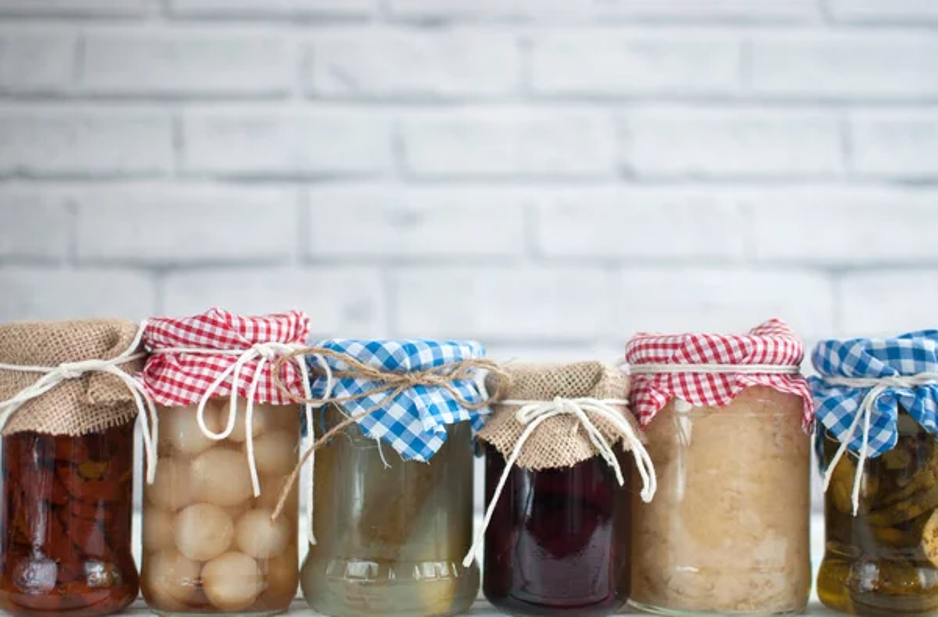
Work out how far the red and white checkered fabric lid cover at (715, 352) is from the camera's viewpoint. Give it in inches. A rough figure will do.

26 in

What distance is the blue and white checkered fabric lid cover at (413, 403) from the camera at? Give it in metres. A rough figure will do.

0.64 m

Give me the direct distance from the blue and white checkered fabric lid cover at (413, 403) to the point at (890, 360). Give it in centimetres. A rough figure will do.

21 cm

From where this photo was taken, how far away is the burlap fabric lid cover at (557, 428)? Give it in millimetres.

642 mm

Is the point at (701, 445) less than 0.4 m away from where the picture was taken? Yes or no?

no

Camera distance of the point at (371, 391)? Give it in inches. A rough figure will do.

25 in

